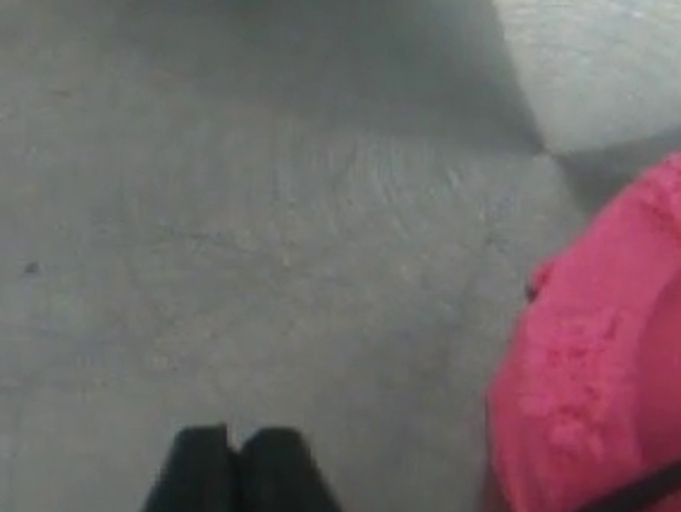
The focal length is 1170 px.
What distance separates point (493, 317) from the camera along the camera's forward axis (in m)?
0.15

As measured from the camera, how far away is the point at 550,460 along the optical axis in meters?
0.13

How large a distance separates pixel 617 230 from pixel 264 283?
4.5cm

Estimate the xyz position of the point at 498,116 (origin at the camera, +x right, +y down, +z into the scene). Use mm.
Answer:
(22, -20, 169)

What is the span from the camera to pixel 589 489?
129mm

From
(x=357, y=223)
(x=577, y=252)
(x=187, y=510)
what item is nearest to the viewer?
(x=187, y=510)

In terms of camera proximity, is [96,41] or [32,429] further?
[96,41]

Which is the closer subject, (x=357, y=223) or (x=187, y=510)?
(x=187, y=510)

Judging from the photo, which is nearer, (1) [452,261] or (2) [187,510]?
(2) [187,510]

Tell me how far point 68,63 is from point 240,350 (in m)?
0.05

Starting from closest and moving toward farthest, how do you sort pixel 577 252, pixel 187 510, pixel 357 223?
pixel 187 510 < pixel 577 252 < pixel 357 223

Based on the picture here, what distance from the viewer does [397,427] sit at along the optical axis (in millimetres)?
147

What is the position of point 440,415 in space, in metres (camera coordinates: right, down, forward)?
(0.012, 0.019, 0.148)

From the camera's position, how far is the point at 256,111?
17.0 cm

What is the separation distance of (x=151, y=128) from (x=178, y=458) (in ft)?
0.24

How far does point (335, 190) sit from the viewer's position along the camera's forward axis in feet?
0.54

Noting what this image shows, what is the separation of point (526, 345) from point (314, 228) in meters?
0.04

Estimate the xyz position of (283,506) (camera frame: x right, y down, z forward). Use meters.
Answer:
(-0.005, 0.021, 0.098)

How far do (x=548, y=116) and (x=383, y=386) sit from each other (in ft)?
0.15

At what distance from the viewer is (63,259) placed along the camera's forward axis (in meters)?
0.16

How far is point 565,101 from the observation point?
0.17 meters

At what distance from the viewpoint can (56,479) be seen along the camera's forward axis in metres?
0.14

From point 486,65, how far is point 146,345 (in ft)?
0.21
